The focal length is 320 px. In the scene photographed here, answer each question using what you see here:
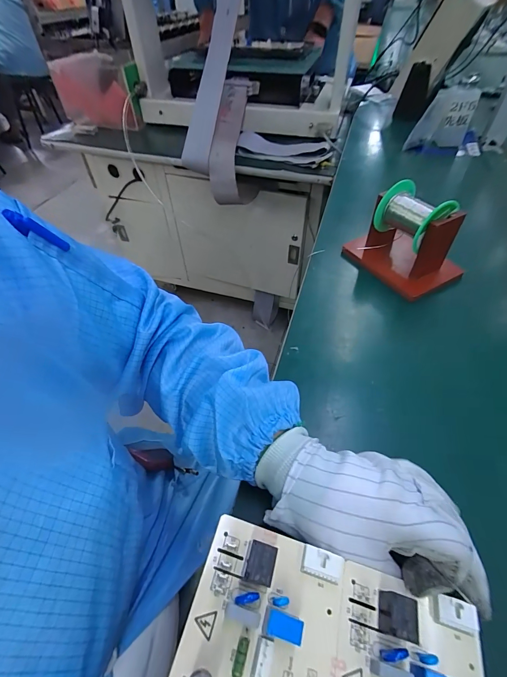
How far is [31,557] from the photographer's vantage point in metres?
0.150

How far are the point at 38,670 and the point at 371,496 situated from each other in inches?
7.43

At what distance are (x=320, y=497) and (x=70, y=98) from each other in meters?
1.397

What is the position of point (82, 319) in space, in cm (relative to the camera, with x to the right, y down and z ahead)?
(-11.9, -1.3, 22.1)

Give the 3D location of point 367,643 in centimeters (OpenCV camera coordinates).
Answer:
(6.3, 16.8, 17.5)

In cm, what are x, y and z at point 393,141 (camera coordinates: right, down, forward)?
(34.6, -48.6, 78.2)

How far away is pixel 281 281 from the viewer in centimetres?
121.3

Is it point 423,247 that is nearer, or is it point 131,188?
point 423,247

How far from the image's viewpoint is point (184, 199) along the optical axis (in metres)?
1.101

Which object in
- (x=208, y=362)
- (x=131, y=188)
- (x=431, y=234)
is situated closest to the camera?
(x=208, y=362)

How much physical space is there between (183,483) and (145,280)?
0.260 meters

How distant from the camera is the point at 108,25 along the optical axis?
1039mm

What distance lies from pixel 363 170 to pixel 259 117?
40.5cm

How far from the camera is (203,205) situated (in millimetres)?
1096

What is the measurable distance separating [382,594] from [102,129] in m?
1.307

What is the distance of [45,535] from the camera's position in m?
0.157

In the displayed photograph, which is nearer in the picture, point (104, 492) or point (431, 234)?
point (104, 492)

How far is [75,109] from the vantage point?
3.544 feet

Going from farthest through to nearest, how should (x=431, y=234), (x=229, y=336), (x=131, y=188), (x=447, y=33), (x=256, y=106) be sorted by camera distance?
(x=131, y=188) → (x=256, y=106) → (x=447, y=33) → (x=431, y=234) → (x=229, y=336)

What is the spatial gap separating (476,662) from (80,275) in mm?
348

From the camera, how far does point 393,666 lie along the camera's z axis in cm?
16.4

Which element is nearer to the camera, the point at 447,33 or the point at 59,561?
the point at 59,561

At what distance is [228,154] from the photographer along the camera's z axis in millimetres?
838
